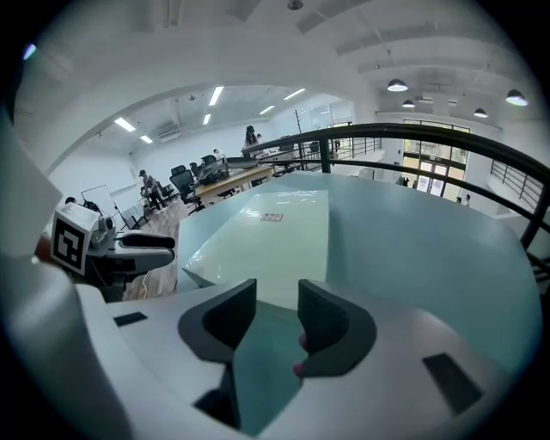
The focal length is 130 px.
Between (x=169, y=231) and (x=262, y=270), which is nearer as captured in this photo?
(x=262, y=270)

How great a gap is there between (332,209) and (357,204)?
9.1 cm

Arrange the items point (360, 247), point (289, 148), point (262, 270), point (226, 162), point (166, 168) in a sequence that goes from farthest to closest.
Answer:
1. point (166, 168)
2. point (289, 148)
3. point (226, 162)
4. point (360, 247)
5. point (262, 270)

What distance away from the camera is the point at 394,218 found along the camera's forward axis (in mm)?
283

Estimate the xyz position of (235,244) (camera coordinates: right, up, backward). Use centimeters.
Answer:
(-7.1, -5.3, -23.2)

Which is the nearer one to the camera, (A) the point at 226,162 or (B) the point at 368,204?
(B) the point at 368,204

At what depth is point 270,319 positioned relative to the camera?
6.40 inches

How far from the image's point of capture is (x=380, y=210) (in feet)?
1.08

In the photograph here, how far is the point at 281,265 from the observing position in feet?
0.56

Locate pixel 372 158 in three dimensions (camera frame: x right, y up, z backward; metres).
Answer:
(4.393, 2.570, -4.655)

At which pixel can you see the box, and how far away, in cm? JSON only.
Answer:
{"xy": [276, 231], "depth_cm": 24.1}

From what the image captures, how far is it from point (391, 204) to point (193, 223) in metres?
0.76

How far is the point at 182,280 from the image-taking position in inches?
9.87

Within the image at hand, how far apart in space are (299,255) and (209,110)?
7062 mm

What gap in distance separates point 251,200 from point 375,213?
37.9cm

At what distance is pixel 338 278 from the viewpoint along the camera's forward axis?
0.20 metres

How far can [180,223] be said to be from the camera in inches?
21.37

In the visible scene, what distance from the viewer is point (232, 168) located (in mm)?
1493
